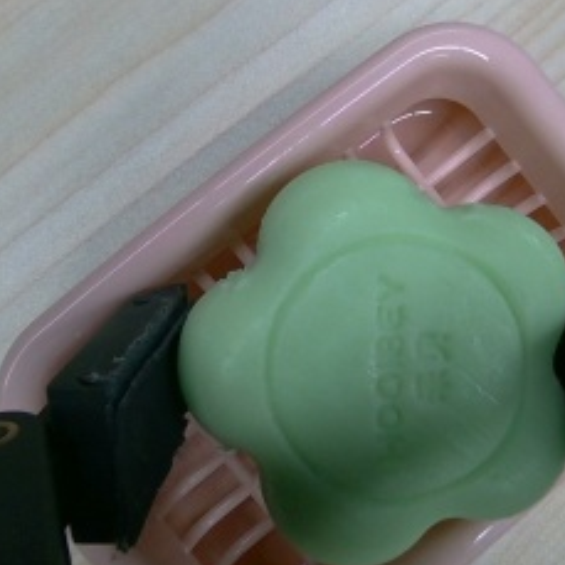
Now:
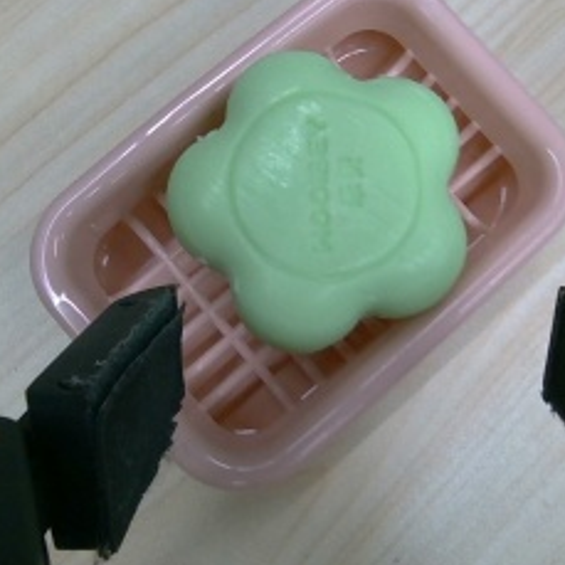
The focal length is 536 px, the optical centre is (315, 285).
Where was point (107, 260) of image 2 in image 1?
hidden
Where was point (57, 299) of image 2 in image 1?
hidden
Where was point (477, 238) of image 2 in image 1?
hidden
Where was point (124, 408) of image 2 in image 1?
on the gripper
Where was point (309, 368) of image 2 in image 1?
hidden
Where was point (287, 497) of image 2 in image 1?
out of view
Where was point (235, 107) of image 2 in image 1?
[278, 242]
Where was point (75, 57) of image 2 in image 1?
[54, 99]
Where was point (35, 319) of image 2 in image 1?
hidden
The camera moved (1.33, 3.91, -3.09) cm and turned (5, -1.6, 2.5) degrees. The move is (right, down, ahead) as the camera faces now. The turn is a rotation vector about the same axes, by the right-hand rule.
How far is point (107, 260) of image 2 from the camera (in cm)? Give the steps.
Same point in image 1: hidden, so can't triangulate
Estimated depth ≈ 13.9 cm
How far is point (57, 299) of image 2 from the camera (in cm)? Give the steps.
Same point in image 1: hidden, so can't triangulate
Estimated depth ≈ 12.1 cm
